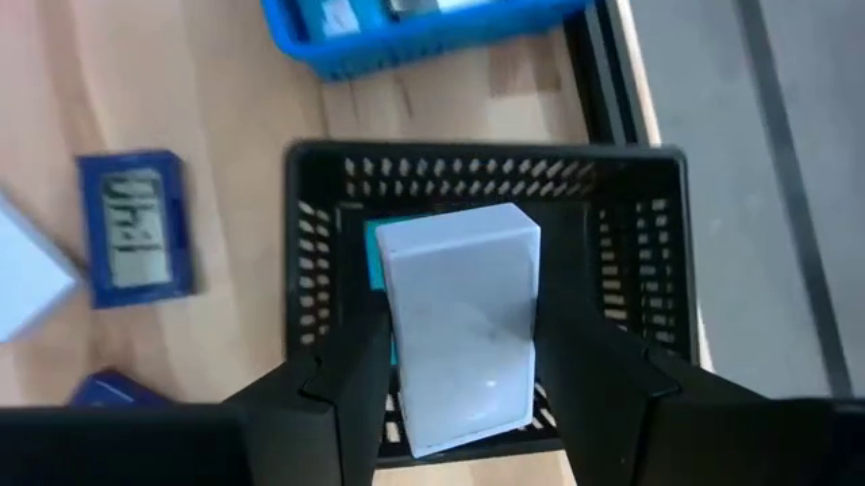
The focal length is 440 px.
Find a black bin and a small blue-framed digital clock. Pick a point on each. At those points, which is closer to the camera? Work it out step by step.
Black bin: at (602, 195), depth ≈ 21.1 cm
Small blue-framed digital clock: at (130, 181), depth ≈ 17.9 cm
Depths: 17.9 < 21.1
Closer: small blue-framed digital clock
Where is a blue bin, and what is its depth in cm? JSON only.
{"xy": [346, 56], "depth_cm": 16.8}
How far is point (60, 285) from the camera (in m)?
0.17
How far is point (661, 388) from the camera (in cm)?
6.0
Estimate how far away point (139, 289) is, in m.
0.18
